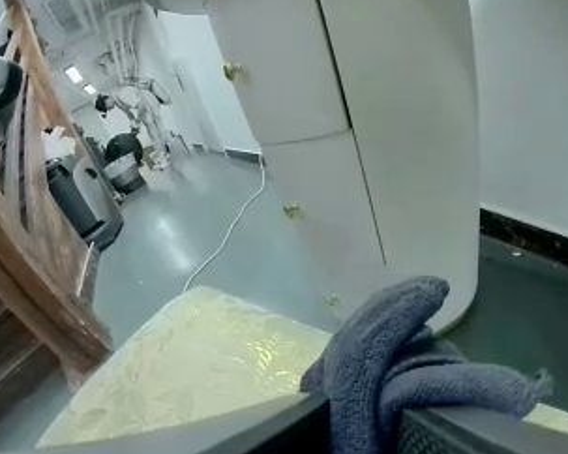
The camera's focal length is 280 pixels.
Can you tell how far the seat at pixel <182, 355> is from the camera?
193 millimetres.

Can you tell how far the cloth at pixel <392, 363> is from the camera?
90 millimetres.

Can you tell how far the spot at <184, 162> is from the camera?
3648 millimetres.

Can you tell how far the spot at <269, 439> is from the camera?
66 millimetres.

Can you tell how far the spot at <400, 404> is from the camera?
80 millimetres.

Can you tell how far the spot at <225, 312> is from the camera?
220 millimetres.

